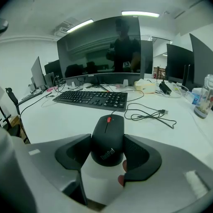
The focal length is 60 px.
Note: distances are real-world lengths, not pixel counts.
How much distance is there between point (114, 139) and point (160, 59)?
5.599 meters

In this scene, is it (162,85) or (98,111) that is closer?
(98,111)

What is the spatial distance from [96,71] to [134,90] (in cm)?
27.4

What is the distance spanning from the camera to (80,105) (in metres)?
0.263

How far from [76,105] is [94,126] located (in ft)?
0.510

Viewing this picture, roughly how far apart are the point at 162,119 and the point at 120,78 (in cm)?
40.5

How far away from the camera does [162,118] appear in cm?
16.8

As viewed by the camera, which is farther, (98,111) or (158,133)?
(98,111)

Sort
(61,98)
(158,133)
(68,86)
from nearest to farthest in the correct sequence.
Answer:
(158,133) → (61,98) → (68,86)

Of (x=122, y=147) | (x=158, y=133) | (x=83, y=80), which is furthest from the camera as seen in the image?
(x=83, y=80)

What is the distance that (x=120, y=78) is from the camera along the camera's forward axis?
0.464 metres

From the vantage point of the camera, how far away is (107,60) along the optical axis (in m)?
0.314

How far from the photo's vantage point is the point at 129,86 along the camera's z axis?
1.494 ft

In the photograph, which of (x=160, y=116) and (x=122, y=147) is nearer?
(x=122, y=147)

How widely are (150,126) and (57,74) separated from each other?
4.566 ft

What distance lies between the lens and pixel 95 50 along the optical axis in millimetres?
294

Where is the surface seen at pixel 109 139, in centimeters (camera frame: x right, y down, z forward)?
(0.4, 4.7, 8.3)

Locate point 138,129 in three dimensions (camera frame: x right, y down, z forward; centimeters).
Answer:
(8.5, 6.3, 15.3)

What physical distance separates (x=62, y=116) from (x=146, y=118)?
30.8 cm

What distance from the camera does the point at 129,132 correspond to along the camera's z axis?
15.1 cm

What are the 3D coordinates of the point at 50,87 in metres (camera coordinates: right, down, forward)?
(-0.856, -0.289, 0.761)

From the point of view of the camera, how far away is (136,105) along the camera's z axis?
0.798 ft

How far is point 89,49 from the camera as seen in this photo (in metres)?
0.298
